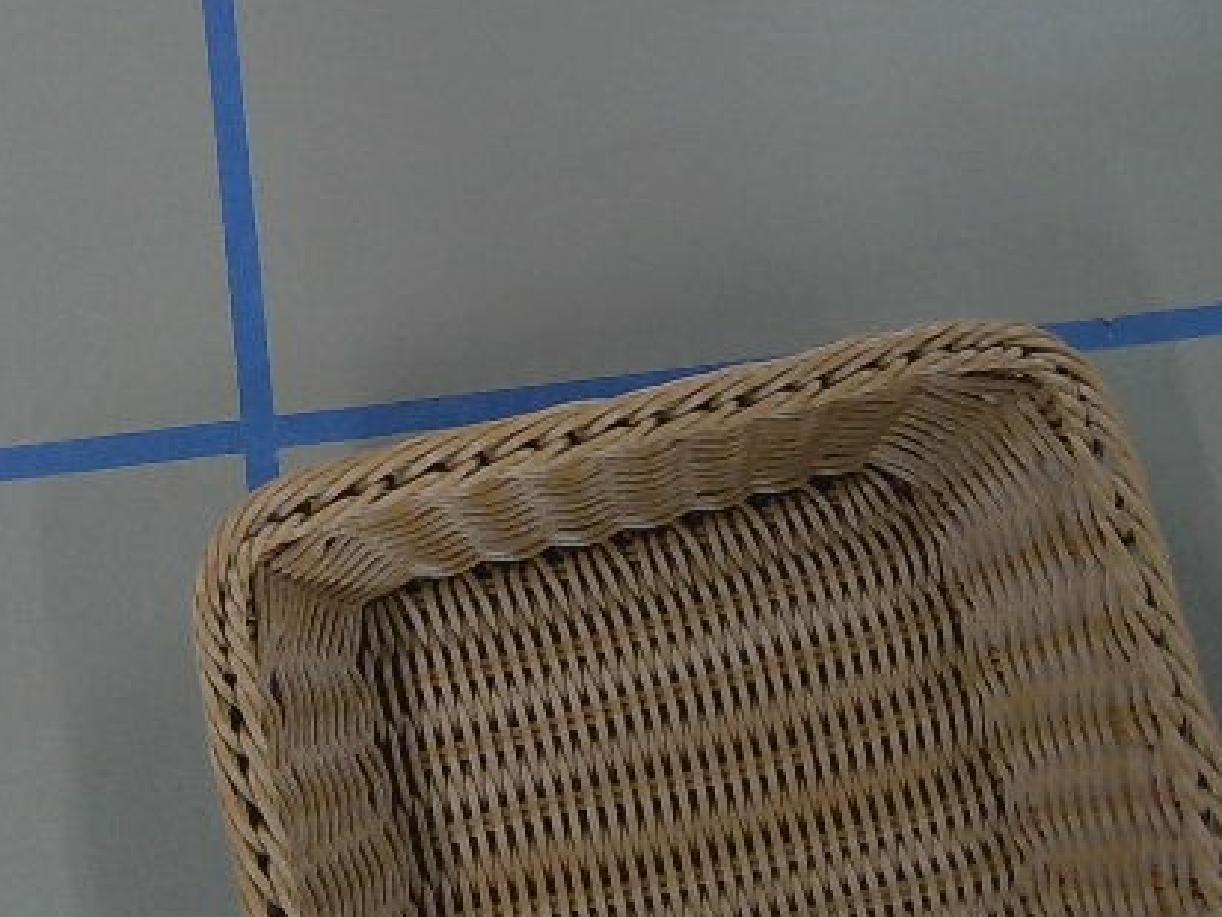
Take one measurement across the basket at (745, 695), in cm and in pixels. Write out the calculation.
Physical size ~ 24.7 cm
Edges: (235, 854), (1194, 659)
Apparent size = sqrt((1194 - 235)**2 + (854 - 659)**2) = 979 px
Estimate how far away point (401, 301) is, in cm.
43.7
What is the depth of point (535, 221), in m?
0.44
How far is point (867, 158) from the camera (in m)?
0.45
